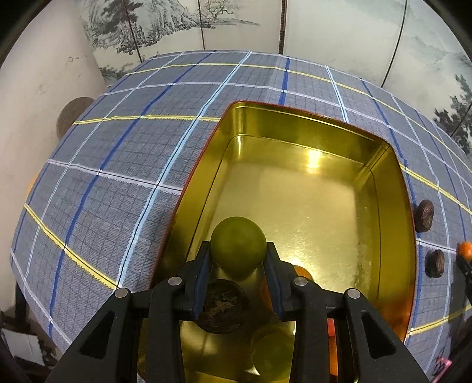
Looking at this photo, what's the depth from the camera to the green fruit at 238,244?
about 9.8 cm
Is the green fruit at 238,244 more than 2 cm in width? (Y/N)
Y
